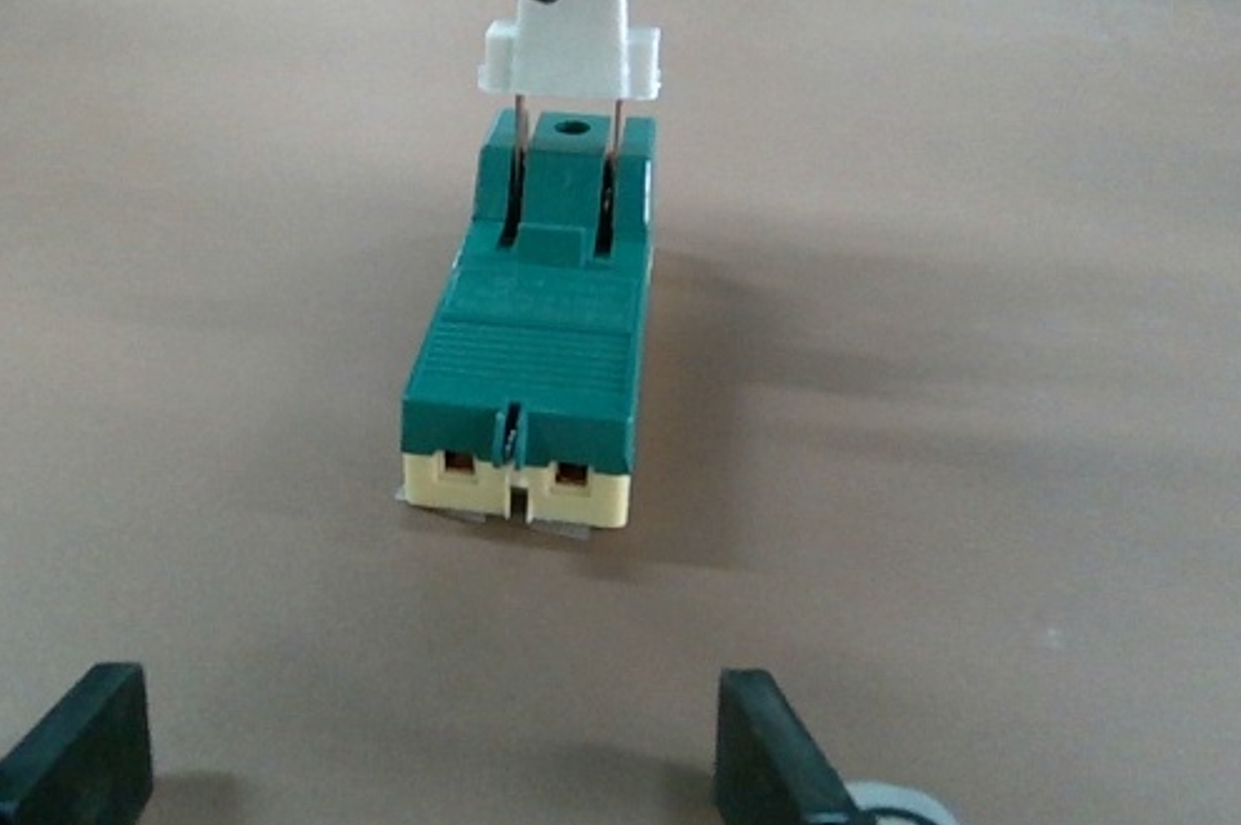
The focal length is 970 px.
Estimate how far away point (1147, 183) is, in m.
0.326
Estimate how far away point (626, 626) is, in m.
0.171
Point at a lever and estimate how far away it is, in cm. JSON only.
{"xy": [571, 41], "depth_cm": 21.7}
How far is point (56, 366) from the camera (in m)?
0.236
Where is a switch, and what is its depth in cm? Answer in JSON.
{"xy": [536, 341], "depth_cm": 19.6}
